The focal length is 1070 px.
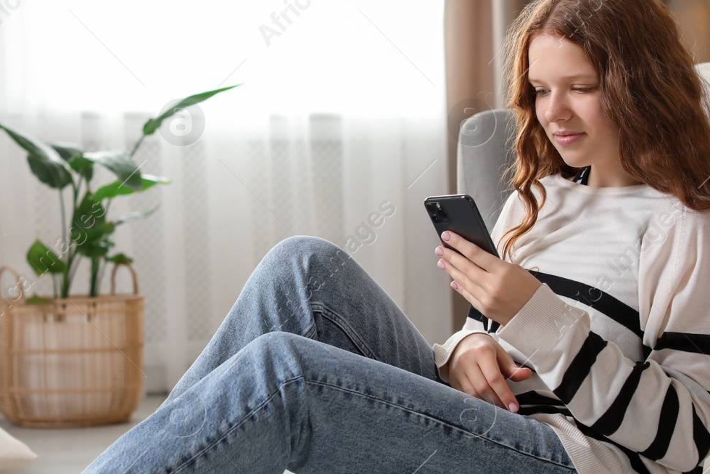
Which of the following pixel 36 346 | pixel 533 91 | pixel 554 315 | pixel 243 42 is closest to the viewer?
pixel 554 315

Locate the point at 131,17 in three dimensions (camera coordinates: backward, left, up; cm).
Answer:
(-244, 51, 50)

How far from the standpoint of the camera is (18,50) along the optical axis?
2385 mm

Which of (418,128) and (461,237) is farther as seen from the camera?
(418,128)

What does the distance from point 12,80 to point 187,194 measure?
0.47 m

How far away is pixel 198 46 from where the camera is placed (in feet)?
8.14

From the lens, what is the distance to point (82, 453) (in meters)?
1.78

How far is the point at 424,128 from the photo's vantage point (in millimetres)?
2655

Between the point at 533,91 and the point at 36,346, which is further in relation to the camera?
the point at 36,346

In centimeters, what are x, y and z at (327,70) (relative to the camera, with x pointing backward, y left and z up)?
(-257, 7, 40)

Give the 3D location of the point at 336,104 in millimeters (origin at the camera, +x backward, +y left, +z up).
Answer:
(-2600, 44, 320)

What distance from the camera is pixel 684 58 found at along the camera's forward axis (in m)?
1.04

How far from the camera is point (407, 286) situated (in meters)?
2.67

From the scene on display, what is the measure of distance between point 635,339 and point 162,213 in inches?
65.2

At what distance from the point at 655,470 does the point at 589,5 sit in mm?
427

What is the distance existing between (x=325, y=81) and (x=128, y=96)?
1.55 ft

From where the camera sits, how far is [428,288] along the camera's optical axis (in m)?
2.69

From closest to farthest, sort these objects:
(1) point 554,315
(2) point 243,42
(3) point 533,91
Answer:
(1) point 554,315 < (3) point 533,91 < (2) point 243,42

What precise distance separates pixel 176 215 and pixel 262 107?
1.08 feet

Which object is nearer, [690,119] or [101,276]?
[690,119]

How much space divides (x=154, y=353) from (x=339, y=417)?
1.69 m

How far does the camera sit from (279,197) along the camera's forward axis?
256cm

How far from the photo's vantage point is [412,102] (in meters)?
2.64
